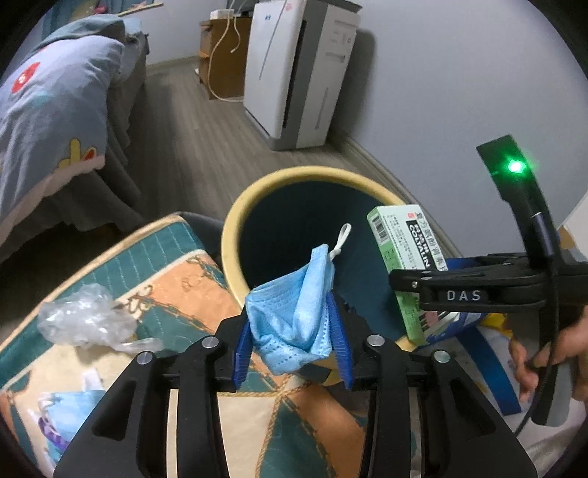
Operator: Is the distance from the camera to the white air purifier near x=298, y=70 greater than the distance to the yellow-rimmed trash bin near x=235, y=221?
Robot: yes
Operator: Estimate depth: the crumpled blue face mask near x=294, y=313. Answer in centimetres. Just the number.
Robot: 10.8
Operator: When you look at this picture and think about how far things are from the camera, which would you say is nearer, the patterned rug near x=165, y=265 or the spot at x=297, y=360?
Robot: spot at x=297, y=360
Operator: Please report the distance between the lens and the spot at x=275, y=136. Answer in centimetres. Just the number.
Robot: 73.4
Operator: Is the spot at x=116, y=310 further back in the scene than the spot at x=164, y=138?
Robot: no
